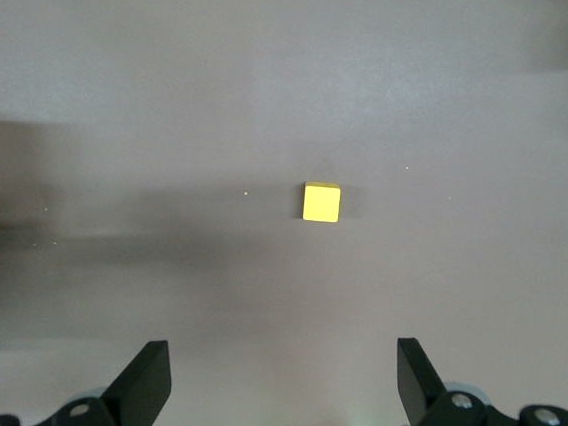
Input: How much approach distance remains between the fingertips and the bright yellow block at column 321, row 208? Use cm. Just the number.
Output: 38.4
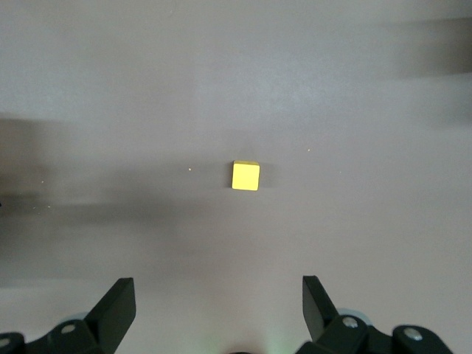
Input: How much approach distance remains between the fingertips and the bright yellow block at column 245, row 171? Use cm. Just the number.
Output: 38.3
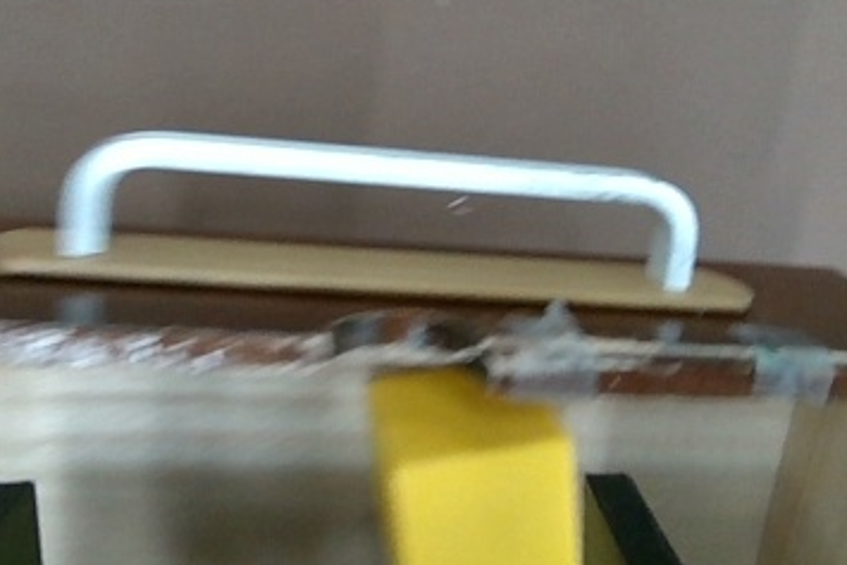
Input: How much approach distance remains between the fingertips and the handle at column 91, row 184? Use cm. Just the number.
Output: 6.3
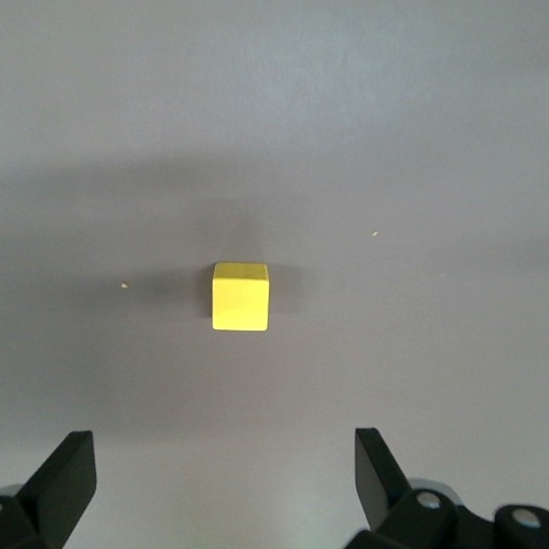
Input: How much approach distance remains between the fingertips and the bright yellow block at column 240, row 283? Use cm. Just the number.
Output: 22.3
